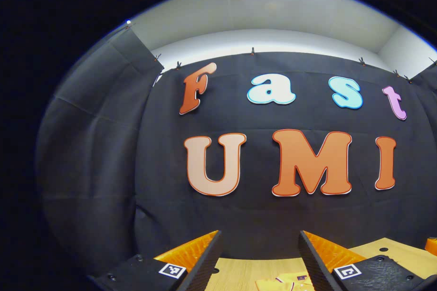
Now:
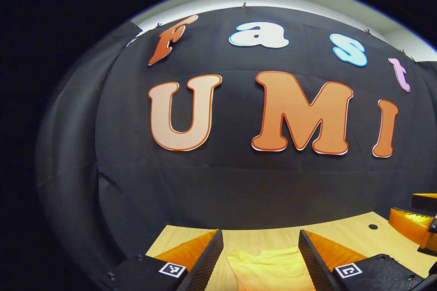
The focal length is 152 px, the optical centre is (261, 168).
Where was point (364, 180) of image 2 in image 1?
[370, 211]
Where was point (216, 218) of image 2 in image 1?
[243, 251]
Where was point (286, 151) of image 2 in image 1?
[300, 195]
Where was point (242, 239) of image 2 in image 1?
[263, 266]
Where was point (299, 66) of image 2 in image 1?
[305, 120]
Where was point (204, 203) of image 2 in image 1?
[233, 237]
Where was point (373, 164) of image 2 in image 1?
[377, 196]
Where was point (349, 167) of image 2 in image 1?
[355, 202]
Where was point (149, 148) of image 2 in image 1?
[185, 191]
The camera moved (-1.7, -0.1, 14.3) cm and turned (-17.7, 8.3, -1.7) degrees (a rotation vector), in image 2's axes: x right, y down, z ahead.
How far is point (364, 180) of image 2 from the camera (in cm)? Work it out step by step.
In image 1: (370, 211)
Lens distortion: too large to triangulate
Estimated depth ≈ 59.1 cm
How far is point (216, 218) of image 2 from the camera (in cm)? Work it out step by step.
In image 1: (243, 251)
Lens distortion: too large to triangulate
Estimated depth ≈ 56.1 cm
